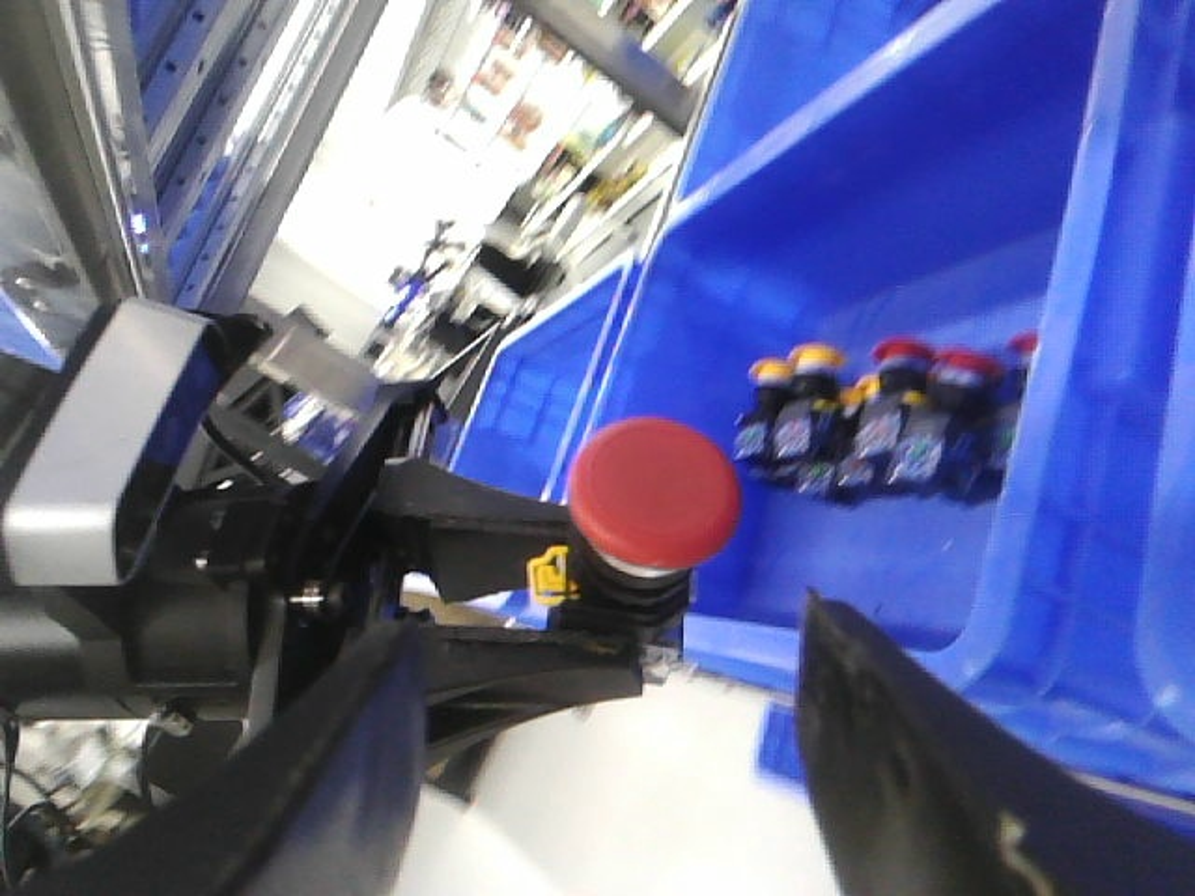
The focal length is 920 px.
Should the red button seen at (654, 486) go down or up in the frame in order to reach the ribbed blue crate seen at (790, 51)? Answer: Up
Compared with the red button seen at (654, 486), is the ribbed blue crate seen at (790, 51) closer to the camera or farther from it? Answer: Farther
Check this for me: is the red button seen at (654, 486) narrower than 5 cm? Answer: Yes
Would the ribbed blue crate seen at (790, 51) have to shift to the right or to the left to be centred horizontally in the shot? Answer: Left
